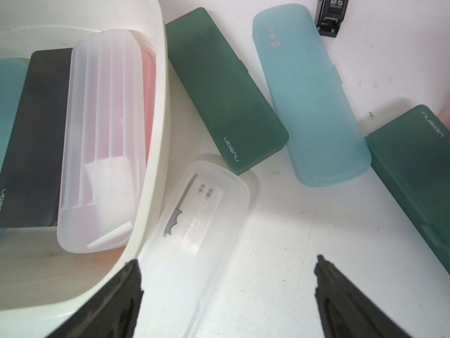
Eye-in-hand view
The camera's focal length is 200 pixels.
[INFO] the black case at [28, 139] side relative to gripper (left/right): left
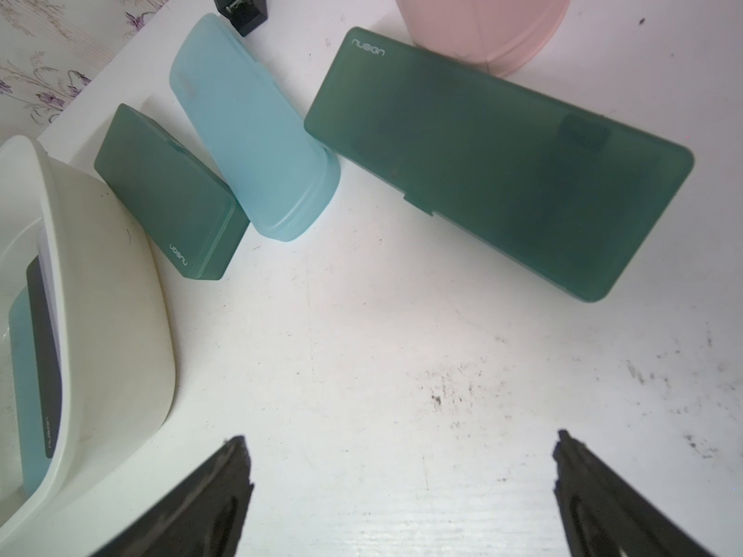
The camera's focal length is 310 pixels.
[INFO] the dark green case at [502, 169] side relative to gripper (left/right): right
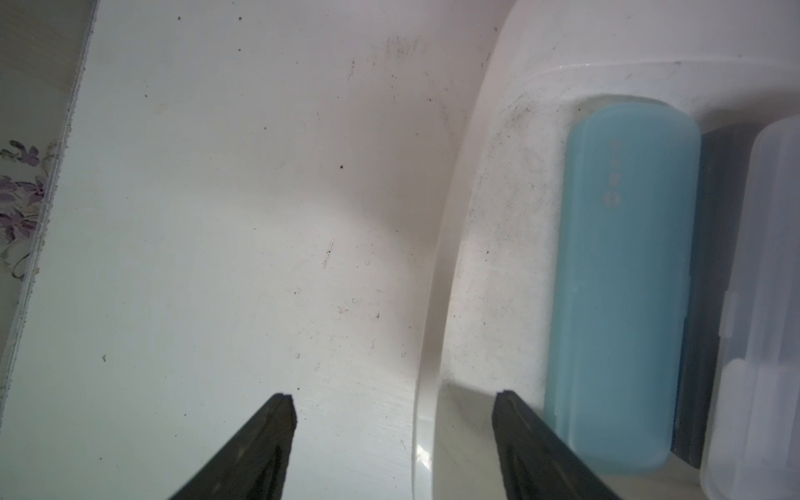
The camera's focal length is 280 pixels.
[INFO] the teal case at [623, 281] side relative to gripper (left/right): right
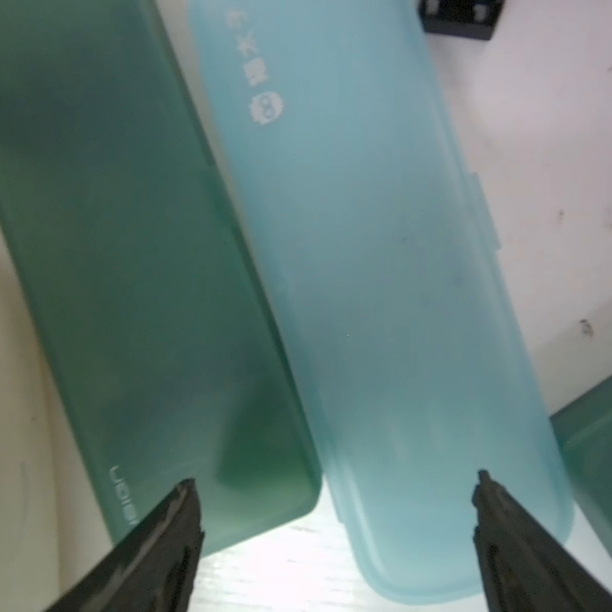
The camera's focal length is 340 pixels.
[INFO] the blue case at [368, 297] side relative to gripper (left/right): right
